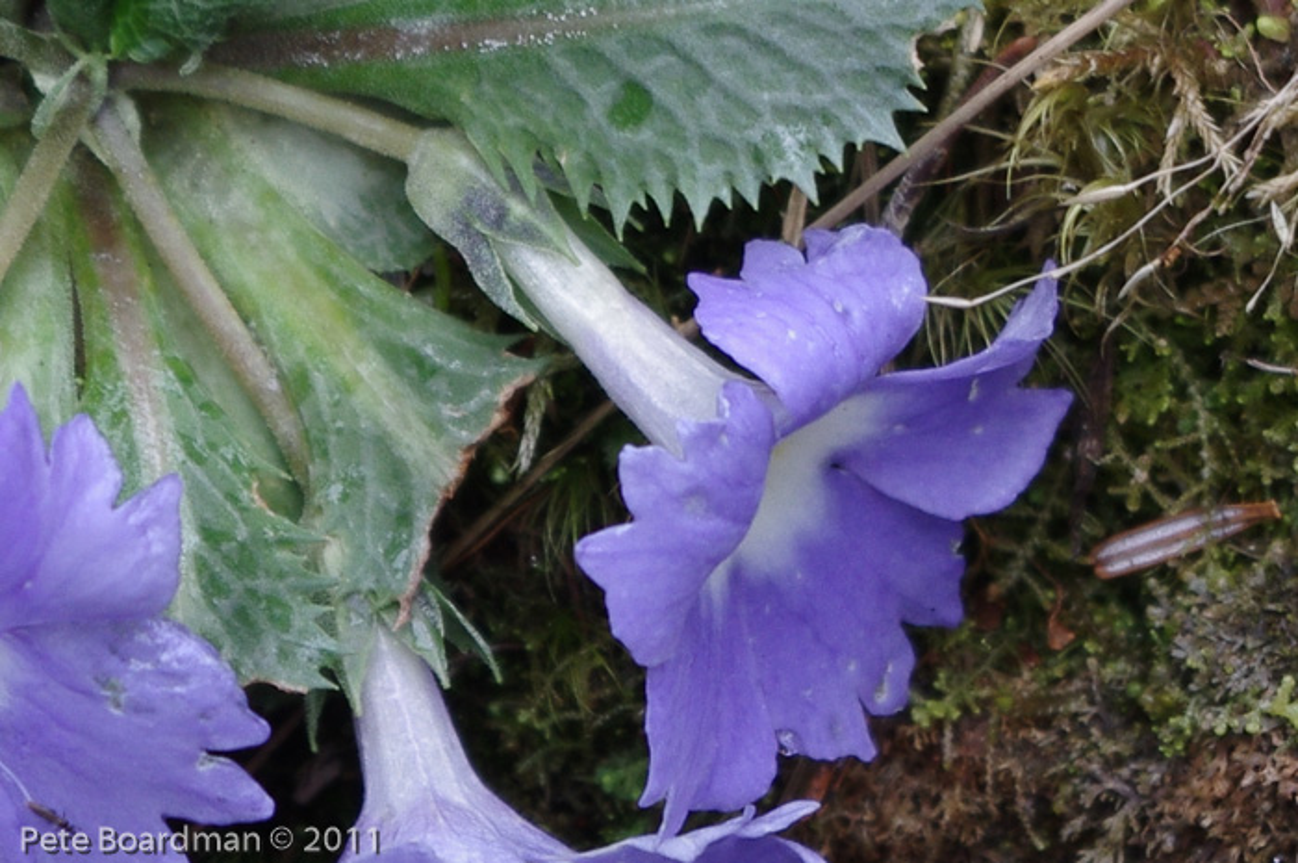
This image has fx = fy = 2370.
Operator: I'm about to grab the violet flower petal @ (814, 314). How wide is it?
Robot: 1.0 cm.
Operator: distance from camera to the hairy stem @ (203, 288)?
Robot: 11.9 cm.
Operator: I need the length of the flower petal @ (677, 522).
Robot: 1.2 cm.
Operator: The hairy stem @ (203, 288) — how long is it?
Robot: 2.1 cm.
